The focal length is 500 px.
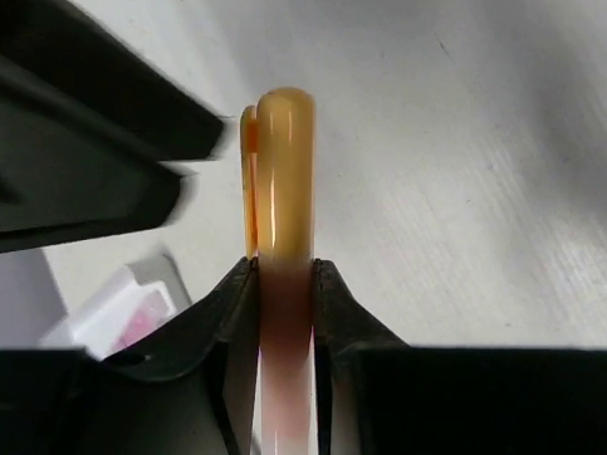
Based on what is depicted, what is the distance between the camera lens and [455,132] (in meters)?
0.242

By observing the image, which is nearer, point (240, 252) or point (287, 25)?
point (287, 25)

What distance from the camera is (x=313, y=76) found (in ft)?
0.948

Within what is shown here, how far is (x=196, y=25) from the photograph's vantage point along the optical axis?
0.344 metres

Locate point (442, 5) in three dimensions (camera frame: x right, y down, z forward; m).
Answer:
(0.067, -0.107, 0.233)

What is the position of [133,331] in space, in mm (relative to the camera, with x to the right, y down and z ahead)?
(-160, 98, 468)

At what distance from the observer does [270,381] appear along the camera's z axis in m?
0.135

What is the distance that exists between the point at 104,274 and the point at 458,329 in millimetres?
369

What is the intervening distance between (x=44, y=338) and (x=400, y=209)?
516 mm

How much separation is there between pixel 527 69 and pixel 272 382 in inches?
6.90

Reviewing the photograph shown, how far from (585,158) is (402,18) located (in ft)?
0.365

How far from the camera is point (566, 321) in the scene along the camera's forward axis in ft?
0.744

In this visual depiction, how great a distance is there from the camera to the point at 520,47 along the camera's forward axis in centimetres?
21.5

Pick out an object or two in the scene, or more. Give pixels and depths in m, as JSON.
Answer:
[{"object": "marker", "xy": [285, 210], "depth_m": 0.120}]

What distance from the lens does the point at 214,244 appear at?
0.378 m

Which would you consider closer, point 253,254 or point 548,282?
point 253,254

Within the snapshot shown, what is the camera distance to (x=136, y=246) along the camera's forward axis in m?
0.452

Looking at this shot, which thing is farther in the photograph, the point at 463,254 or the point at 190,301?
the point at 190,301
